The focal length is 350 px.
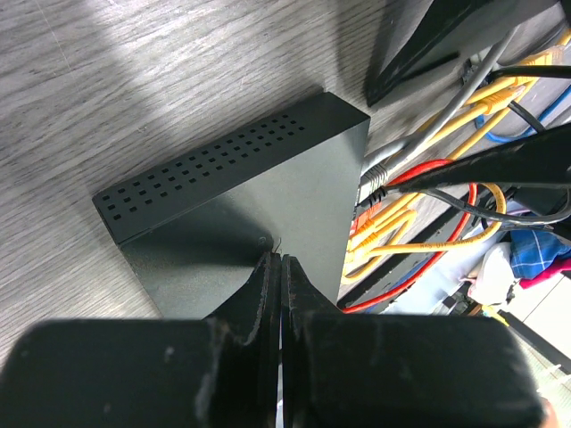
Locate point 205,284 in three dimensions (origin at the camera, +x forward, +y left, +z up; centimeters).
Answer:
(13.4, 3.1, -2.6)

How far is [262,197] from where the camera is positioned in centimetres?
12.3

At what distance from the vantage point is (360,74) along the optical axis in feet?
0.51

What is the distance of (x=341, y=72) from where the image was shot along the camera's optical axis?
0.15 meters

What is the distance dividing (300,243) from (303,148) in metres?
0.05

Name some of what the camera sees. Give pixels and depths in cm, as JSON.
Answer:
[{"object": "grey plug", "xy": [374, 183], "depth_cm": 18.5}, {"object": "switch", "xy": [268, 178], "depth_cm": 11.9}]

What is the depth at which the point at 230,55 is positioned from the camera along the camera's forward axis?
0.11 meters

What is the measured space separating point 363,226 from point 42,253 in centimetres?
16.4

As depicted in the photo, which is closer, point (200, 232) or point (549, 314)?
point (200, 232)

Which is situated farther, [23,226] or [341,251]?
[341,251]

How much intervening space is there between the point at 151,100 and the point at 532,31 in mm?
271

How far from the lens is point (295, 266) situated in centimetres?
12.3

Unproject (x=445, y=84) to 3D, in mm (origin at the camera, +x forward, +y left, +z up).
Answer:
(210, -96, 80)

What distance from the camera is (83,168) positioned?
0.10 metres

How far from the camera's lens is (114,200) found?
0.352 ft

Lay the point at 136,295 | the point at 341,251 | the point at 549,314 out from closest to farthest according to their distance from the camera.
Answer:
1. the point at 136,295
2. the point at 341,251
3. the point at 549,314

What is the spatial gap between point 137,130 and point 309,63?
6.8cm

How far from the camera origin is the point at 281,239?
14.8 cm
